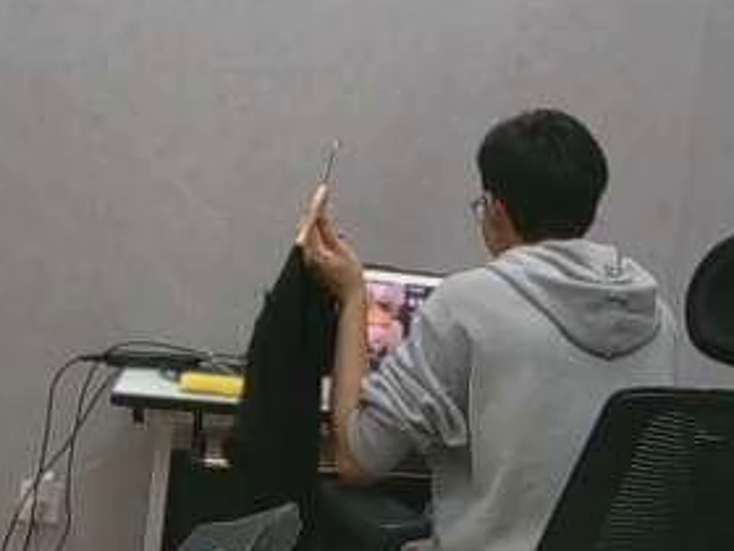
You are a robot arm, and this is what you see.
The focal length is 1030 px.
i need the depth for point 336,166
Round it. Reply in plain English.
Roughly 2.4m.

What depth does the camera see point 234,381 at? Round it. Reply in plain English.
1.9m.

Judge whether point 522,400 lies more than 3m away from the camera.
no

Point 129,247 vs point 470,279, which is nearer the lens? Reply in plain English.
The closer one is point 470,279.

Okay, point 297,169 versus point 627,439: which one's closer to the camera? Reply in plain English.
Pretty sure it's point 627,439.

